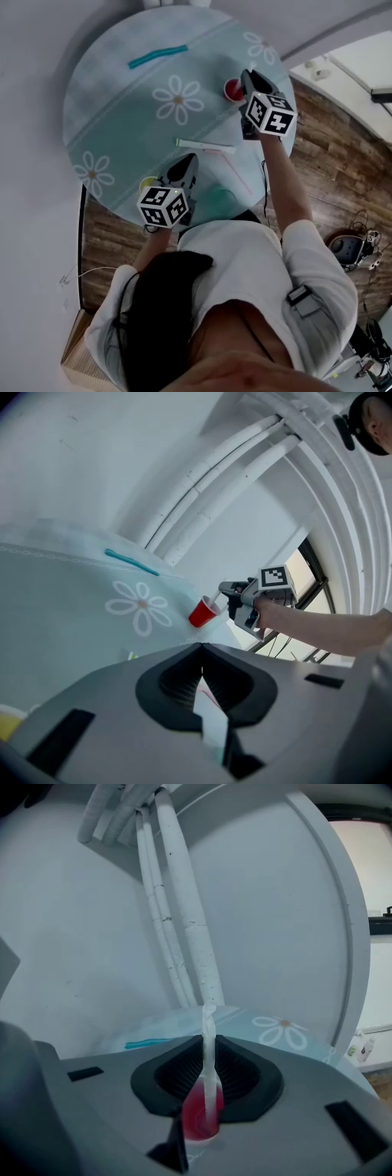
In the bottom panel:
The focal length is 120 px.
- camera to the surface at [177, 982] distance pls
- approximately 0.533 m
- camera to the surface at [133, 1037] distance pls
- approximately 0.370 m
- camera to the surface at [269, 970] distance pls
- approximately 0.444 m
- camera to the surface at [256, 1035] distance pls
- approximately 0.223 m
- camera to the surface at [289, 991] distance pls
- approximately 0.418 m
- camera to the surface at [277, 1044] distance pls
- approximately 0.179 m
